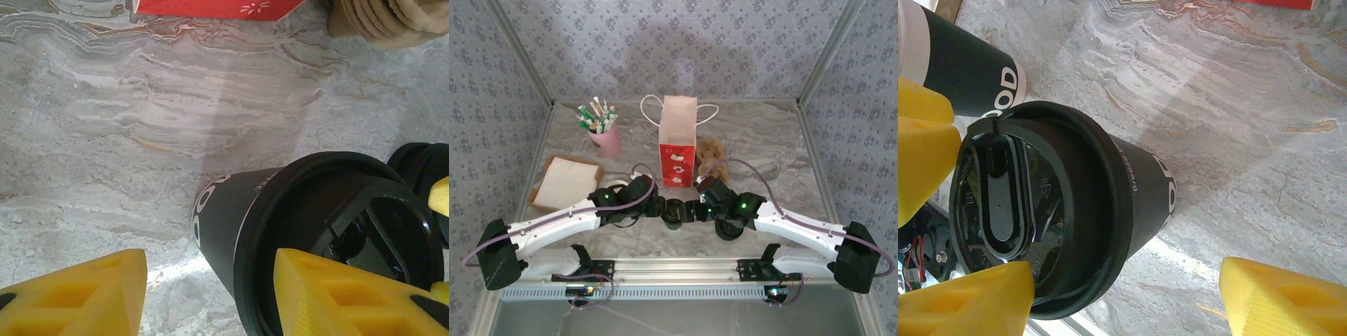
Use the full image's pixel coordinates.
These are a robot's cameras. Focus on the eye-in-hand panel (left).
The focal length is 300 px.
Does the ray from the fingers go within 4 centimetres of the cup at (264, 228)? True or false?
True
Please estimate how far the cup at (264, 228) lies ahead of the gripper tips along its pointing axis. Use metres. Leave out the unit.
0.013
